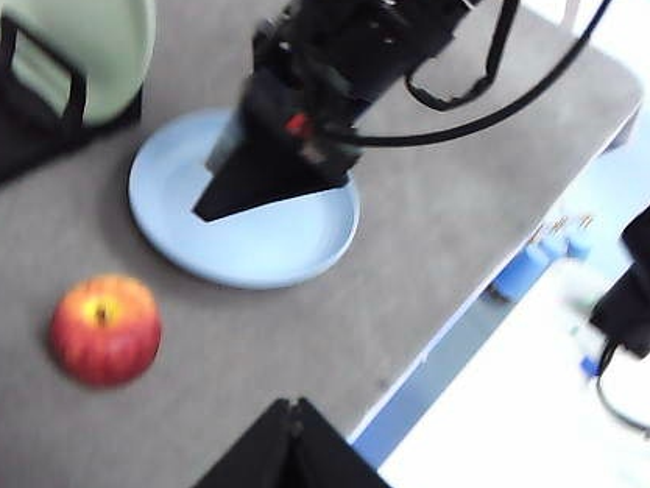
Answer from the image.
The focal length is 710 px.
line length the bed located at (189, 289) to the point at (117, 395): Bed not found.
farther of the point at (493, 176) and the point at (83, 109): The point at (493, 176).
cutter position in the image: No cutter in view.
the apple camera range: 483 millimeters.
